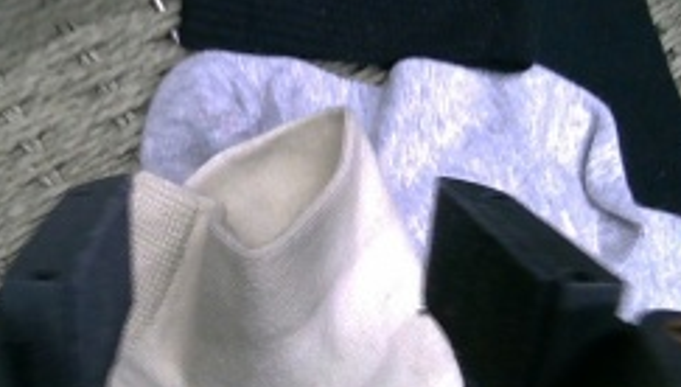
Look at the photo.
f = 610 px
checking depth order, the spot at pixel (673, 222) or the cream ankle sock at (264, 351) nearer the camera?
The cream ankle sock at (264, 351).

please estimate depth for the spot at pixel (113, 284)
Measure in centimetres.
9.1 centimetres.

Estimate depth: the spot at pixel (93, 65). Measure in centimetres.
16.6 centimetres.

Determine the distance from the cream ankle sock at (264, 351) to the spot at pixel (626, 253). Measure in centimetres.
11.1 centimetres.

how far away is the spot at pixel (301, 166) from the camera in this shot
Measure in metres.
0.140 metres.

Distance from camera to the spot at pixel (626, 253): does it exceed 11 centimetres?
Yep.

